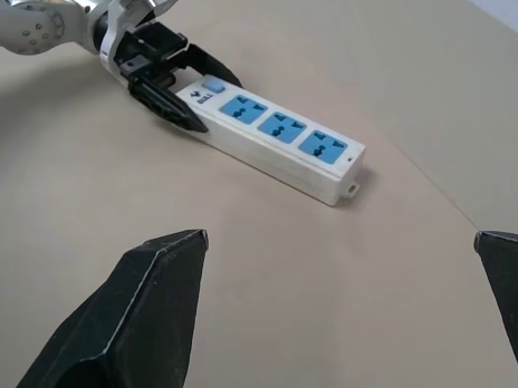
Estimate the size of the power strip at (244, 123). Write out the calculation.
Physical size ~ 17.2 cm
Opposite edges: (179, 91), (354, 178)
Size in pixels = sqrt((354 - 179)**2 + (178 - 91)**2) = 195 px
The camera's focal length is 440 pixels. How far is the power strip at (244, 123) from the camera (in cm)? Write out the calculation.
Distance from the camera = focal length * physical size / size in pixels = 440 * 17.2 / 195 = 38.8 cm
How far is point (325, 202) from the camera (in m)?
0.385
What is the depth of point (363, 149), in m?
0.378
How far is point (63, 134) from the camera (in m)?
0.388
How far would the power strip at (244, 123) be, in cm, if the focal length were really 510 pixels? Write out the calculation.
Distance from the camera = focal length * physical size / size in pixels = 510 * 17.2 / 195 = 45.0 cm
